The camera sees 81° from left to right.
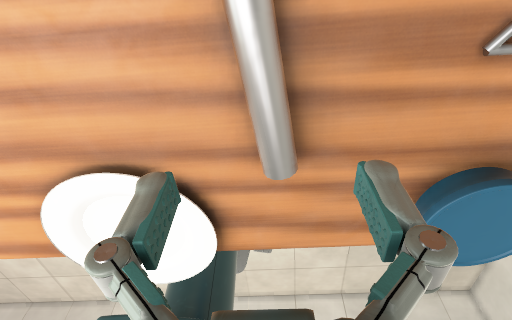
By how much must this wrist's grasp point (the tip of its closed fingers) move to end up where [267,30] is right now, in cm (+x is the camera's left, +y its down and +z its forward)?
(-0.4, -8.8, 6.8)

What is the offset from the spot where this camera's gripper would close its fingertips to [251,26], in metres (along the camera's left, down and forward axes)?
(0.006, -0.089, 0.063)

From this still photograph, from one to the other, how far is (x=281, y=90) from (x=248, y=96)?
2.4cm

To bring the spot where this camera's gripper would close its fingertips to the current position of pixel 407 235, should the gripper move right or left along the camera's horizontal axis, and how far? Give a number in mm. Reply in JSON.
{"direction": "right", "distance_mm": 39}

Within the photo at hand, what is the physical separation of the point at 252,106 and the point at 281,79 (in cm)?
2.8

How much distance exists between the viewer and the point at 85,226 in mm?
340

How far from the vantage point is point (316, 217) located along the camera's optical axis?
33.3 cm

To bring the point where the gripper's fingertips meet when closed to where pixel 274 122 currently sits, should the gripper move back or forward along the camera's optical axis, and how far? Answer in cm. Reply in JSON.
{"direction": "forward", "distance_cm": 10.5}

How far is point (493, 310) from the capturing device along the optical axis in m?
1.697

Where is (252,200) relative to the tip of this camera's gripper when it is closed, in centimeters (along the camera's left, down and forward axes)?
(0.7, 3.5, 19.9)

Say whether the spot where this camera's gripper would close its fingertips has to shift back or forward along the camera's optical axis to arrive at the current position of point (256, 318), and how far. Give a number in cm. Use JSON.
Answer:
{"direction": "back", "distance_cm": 5.9}

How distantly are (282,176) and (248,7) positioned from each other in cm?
13.3

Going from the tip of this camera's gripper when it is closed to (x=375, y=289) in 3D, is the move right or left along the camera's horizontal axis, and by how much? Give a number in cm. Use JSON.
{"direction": "right", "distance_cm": 2.6}

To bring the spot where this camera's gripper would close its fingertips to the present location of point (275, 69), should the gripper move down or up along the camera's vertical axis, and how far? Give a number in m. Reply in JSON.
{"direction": "up", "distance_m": 0.069}

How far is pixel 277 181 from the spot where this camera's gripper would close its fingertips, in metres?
0.183

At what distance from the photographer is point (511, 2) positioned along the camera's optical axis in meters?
0.202

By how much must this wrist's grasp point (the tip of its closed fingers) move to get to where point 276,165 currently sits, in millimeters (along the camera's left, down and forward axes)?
(-14, -3, 129)

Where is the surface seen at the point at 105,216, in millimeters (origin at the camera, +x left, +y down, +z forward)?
(165, 62, 330)

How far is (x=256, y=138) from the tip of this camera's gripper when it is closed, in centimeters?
12.6

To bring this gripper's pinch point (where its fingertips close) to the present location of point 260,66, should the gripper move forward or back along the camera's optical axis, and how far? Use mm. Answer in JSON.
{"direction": "forward", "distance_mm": 78}
